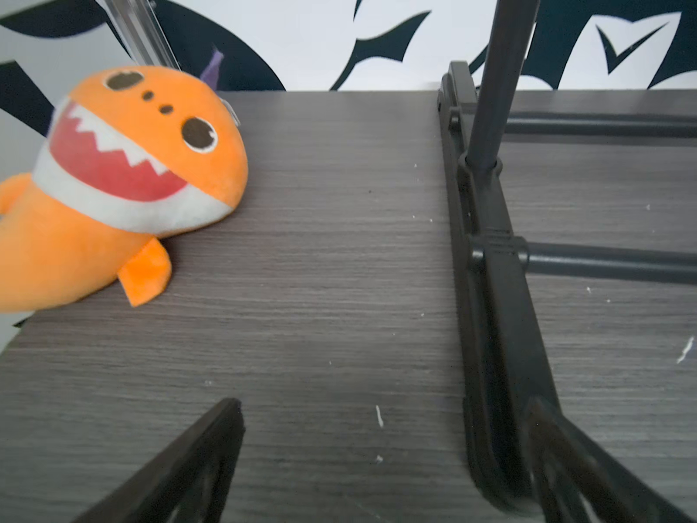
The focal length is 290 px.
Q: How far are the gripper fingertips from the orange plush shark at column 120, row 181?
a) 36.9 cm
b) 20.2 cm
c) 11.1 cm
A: b)
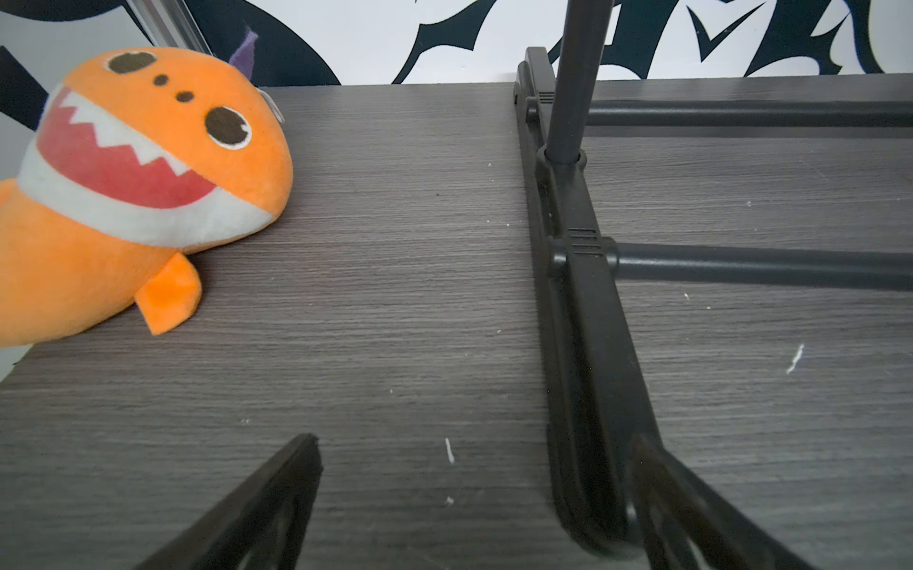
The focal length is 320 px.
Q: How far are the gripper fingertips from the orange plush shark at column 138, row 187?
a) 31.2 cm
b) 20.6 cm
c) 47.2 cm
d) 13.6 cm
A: b)
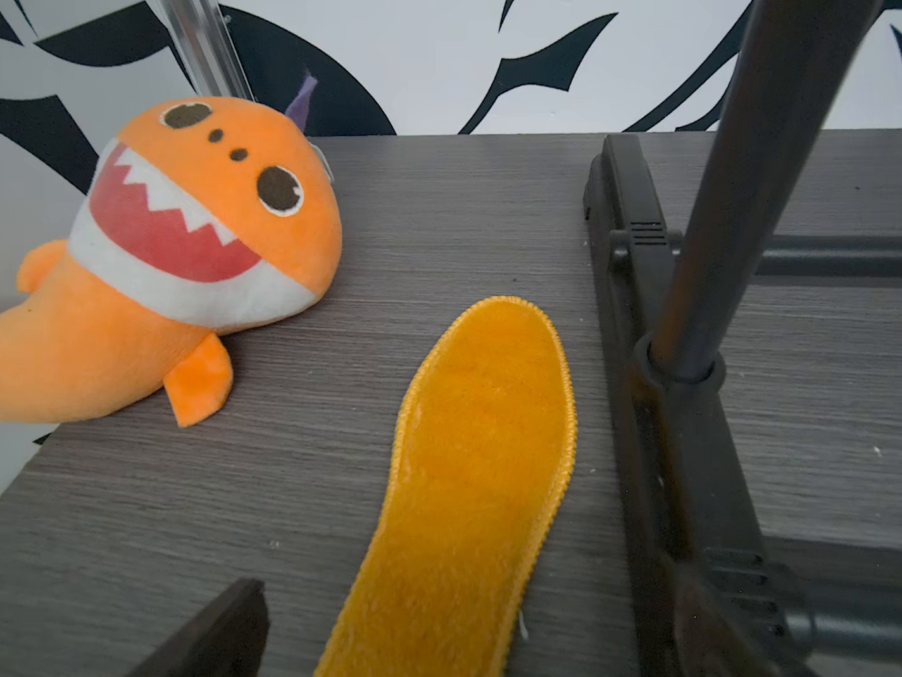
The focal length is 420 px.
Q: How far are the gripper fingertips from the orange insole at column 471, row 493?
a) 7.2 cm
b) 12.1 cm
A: a)
